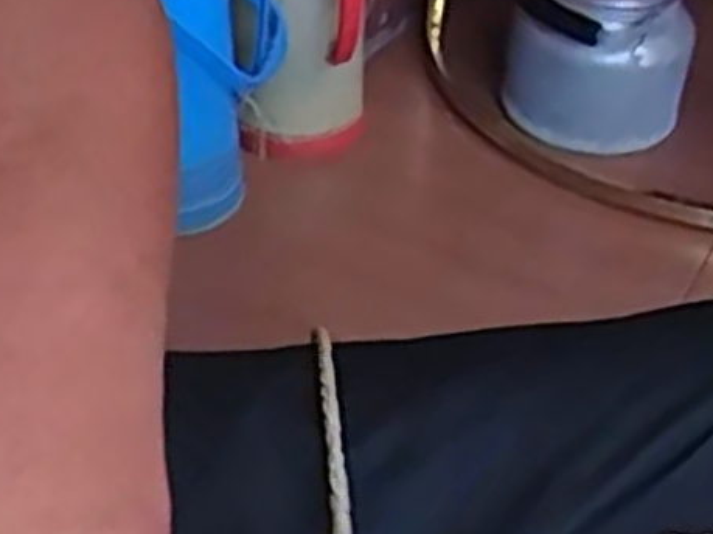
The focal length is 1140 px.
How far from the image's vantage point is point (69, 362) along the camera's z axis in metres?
0.219

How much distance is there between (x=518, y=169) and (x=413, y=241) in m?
0.160

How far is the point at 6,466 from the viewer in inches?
7.76

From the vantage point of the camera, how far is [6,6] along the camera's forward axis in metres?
0.264

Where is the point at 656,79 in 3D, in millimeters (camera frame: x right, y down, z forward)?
(336, -209, 1278)

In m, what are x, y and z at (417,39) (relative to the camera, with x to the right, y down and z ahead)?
(0.077, -0.287, 1.450)

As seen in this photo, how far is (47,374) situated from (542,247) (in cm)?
107.5

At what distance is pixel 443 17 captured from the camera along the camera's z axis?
1.462 metres

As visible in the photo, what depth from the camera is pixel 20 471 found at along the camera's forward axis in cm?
19.8

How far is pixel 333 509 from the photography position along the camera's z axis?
320mm

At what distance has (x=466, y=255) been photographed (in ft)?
4.178

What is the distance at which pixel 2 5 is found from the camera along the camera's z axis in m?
0.265

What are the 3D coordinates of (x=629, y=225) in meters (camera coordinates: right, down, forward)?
(0.298, -0.044, 1.238)

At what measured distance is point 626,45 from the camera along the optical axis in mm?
1257
